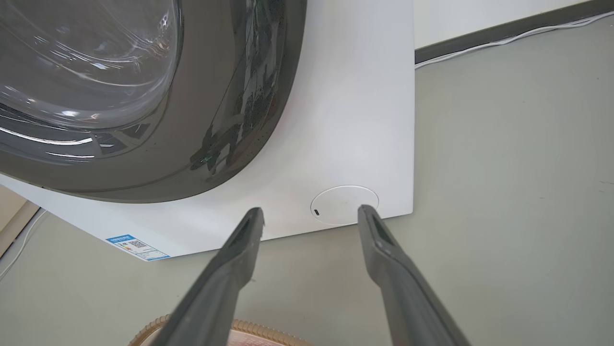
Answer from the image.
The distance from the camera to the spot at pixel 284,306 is 415 millimetres.
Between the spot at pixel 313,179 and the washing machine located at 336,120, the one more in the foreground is the washing machine located at 336,120.
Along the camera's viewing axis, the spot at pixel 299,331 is 380 millimetres out.
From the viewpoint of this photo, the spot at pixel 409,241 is 417 millimetres away.
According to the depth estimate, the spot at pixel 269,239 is 488 millimetres from the camera.
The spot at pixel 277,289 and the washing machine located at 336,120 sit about 335 millimetres from each other.
